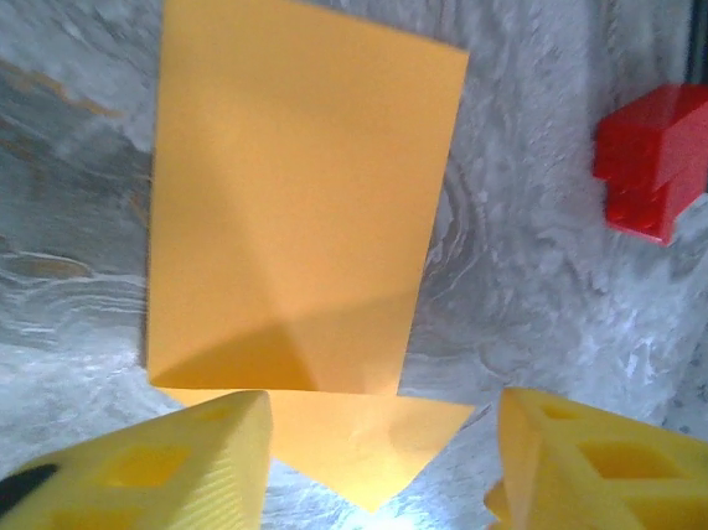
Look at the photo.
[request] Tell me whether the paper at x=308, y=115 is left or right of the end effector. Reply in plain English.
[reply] Should be left.
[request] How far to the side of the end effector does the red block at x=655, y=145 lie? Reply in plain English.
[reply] 12.8 cm right, approximately.
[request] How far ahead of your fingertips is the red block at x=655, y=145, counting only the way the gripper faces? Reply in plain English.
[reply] Estimated 15.5 cm.
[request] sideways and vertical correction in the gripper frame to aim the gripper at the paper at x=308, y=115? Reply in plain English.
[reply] Go 2.1 cm left and 4.3 cm up.
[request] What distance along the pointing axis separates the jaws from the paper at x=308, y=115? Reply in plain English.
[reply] Roughly 6.6 cm ahead of the tips.
